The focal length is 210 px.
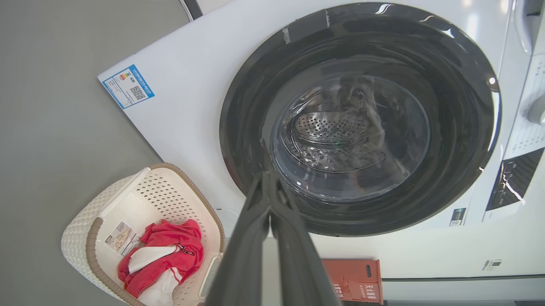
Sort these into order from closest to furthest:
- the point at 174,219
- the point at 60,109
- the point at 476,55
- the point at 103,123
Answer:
the point at 476,55, the point at 60,109, the point at 103,123, the point at 174,219

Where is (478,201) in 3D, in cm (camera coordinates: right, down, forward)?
(45.2, 12.1, 42.4)

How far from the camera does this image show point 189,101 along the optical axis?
0.405 m

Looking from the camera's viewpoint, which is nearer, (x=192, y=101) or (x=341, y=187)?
(x=192, y=101)

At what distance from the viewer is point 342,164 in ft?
1.549

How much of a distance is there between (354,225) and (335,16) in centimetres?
43.2

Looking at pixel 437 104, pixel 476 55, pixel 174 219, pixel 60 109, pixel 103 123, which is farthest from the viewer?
pixel 174 219

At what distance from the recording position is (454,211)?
451 millimetres

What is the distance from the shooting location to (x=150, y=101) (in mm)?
426

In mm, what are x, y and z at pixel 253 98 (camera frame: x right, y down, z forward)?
(-28, -80, 347)

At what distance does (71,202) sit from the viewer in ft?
1.180

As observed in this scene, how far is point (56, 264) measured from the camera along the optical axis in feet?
1.050

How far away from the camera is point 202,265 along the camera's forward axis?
46.5 cm

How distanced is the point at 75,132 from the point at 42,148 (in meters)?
0.061

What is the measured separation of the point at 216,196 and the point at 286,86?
385 millimetres

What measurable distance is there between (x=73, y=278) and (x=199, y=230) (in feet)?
0.784

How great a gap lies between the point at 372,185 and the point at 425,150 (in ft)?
0.436

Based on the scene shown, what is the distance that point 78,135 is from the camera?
39.1 cm

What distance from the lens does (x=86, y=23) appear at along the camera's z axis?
438mm

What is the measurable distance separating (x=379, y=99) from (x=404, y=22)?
13.4cm

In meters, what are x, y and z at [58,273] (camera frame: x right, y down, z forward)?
(-0.356, 0.216, 0.320)

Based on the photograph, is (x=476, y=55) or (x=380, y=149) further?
(x=380, y=149)

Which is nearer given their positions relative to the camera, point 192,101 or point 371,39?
point 371,39
